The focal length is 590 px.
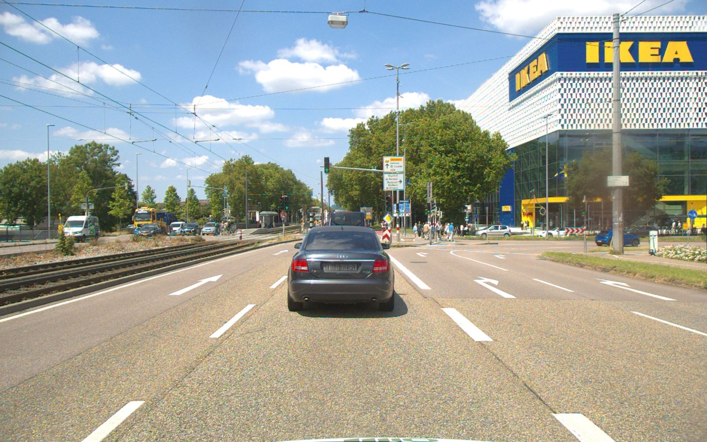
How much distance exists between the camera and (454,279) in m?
15.9

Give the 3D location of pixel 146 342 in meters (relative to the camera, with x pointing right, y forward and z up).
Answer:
(-2.67, 7.46, -1.49)

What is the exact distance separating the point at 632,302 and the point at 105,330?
9.62 meters

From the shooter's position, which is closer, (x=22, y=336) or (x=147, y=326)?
(x=22, y=336)

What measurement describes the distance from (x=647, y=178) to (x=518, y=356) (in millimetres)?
76468

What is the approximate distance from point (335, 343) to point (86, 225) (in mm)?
57948

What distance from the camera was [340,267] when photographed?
930 cm

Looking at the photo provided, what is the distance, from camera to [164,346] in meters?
7.30

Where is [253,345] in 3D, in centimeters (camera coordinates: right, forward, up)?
(-132, 742, -153)

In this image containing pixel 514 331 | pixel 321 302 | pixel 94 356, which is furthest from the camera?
pixel 321 302

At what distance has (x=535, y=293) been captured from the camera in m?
13.2

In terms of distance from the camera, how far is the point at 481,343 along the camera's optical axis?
7.52 m

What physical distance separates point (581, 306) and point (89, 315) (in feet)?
28.3

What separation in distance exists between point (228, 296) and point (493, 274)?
8646 mm

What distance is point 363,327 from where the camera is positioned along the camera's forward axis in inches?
343

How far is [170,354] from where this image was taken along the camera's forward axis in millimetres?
6754

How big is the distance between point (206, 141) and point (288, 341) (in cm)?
2379

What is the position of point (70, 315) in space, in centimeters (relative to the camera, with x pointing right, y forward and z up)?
(-465, 957, -150)

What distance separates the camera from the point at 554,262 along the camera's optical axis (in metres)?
23.8

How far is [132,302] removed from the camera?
1113 cm

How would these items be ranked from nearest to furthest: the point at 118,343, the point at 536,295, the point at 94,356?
the point at 94,356, the point at 118,343, the point at 536,295

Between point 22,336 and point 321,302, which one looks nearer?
point 22,336

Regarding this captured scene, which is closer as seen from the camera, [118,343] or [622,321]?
[118,343]
